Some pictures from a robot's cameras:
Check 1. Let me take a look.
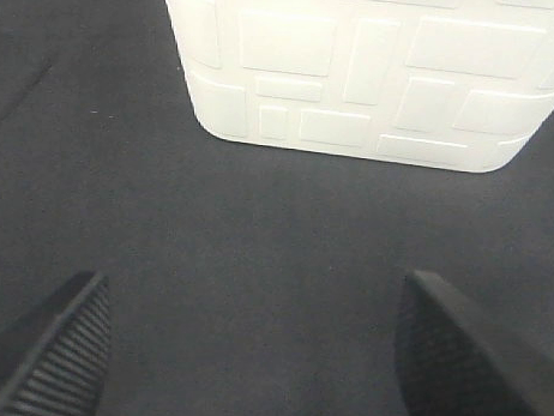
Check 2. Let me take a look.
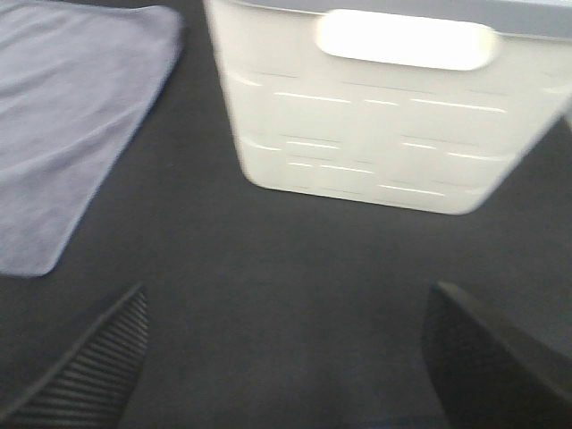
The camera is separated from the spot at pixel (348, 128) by thirty centimetres.
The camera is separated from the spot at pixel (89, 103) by forty-six centimetres.
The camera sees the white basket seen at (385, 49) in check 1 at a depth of twenty-nine centimetres.
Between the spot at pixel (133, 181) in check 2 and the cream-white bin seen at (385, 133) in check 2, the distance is twenty-three centimetres.
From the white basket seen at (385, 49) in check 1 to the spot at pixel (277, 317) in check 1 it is fifteen centimetres.
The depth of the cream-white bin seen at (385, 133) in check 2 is thirty centimetres.
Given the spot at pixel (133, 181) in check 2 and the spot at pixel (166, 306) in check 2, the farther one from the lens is the spot at pixel (133, 181) in check 2.
